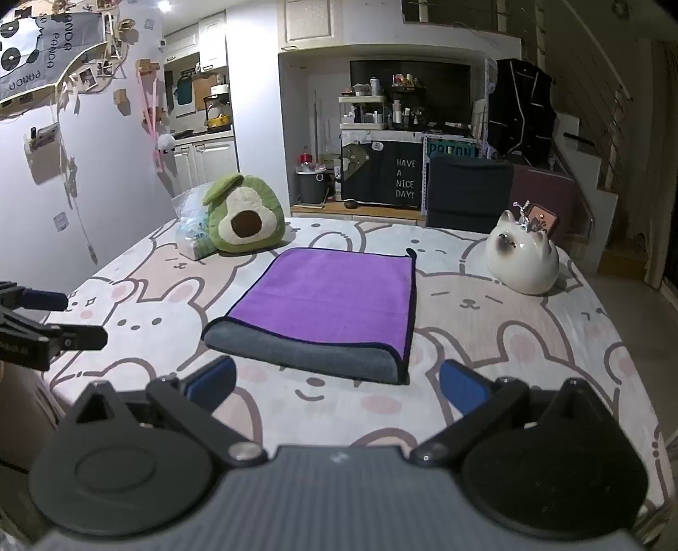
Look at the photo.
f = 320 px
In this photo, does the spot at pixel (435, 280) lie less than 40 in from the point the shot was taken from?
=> Yes.
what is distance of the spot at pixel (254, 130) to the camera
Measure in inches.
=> 84.7 in.
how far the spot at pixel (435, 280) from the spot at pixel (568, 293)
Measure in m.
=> 0.289 m.
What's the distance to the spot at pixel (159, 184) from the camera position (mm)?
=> 1181 mm.
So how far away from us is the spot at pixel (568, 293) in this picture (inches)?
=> 20.3 in.
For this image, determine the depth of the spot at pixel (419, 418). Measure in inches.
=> 13.2 in.
